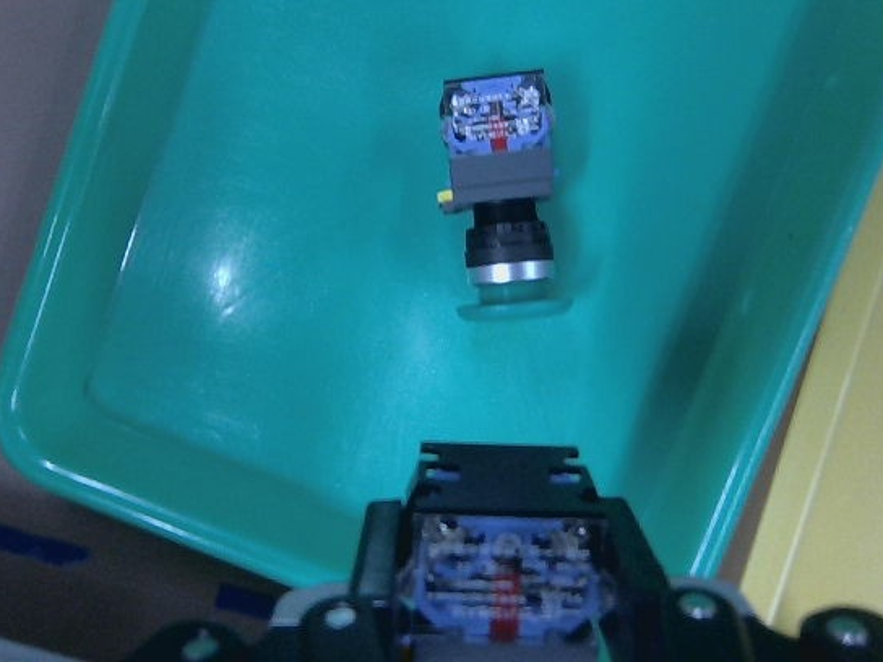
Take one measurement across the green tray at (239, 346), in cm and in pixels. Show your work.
Actual span ≈ 26.3 cm
Edge pixels: (41, 233), (849, 233)
Apparent span = 849 − 41 = 808 px
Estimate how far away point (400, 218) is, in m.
0.271
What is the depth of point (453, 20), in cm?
26.5
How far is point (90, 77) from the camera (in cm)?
25.1
